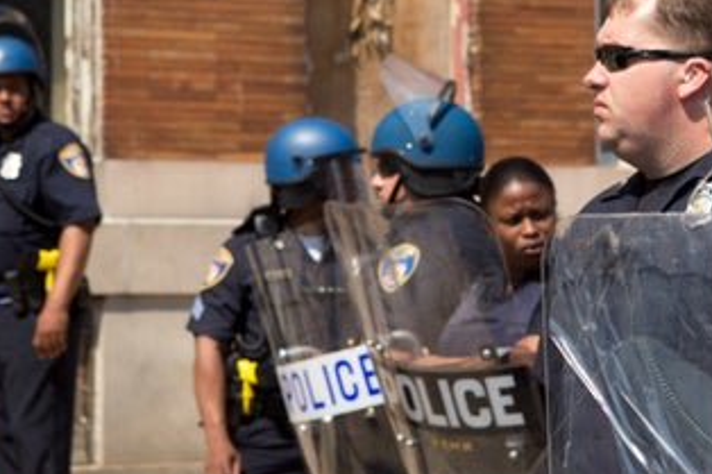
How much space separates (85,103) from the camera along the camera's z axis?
11149 mm

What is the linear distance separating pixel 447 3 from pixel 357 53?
586 mm

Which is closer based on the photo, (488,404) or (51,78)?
(488,404)

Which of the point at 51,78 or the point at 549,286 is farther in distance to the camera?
the point at 51,78

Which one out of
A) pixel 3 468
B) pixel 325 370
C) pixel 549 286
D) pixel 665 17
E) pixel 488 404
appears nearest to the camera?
pixel 549 286

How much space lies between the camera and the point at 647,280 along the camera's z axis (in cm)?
264

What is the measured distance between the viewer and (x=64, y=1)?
36.8 feet

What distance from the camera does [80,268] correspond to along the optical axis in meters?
7.80

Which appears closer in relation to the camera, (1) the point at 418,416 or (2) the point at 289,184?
(1) the point at 418,416

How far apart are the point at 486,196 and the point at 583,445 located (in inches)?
113

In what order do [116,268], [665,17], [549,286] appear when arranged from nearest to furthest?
[549,286] → [665,17] → [116,268]

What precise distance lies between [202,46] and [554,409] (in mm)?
8467

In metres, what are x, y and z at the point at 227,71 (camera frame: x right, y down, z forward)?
(-0.65, -0.84, 11.19)

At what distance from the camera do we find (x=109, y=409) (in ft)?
35.5

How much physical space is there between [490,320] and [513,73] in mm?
7113

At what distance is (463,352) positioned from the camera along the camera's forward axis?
4.80m

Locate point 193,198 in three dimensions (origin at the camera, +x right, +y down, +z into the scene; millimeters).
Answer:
(-811, -193, 11111)

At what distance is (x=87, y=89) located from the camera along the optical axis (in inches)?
438

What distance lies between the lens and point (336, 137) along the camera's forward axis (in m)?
6.54

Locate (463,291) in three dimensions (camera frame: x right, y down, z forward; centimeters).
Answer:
(24, 12, 490)

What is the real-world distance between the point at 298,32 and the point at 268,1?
228 millimetres

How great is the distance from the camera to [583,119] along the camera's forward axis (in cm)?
1203

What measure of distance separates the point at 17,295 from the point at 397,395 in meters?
3.19
